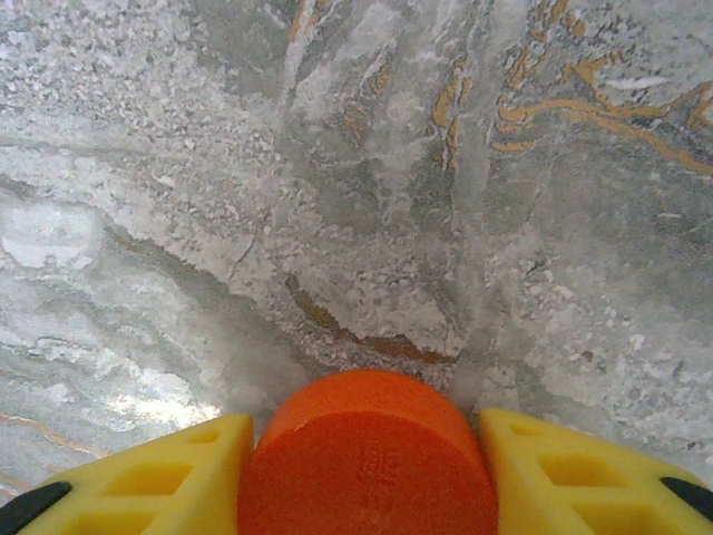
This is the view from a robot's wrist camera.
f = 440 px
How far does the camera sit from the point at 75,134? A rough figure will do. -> Approx. 92 mm
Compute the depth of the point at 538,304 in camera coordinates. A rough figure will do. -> Approx. 90 mm
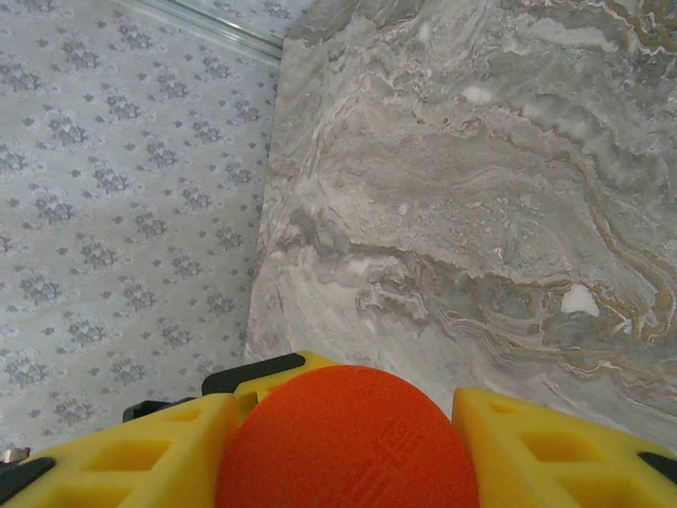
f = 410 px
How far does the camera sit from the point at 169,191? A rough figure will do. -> Approx. 675 mm
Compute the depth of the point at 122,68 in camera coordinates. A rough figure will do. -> Approx. 638 mm
